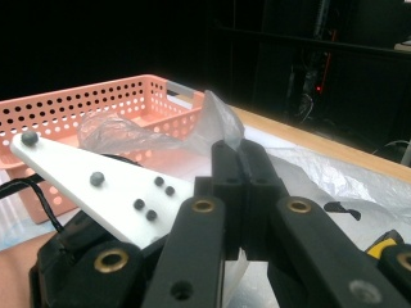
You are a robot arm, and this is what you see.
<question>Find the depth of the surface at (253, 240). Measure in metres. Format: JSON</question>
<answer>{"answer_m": 0.083}</answer>
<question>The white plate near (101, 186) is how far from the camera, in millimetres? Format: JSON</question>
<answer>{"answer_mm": 109}</answer>
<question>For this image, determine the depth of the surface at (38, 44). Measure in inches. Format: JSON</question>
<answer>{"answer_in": 36.1}</answer>
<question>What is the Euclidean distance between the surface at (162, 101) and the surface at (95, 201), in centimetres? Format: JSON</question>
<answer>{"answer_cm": 45.4}</answer>
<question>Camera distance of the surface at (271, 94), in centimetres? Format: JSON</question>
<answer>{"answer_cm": 162.7}</answer>
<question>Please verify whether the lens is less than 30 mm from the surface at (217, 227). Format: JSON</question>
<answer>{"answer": false}</answer>
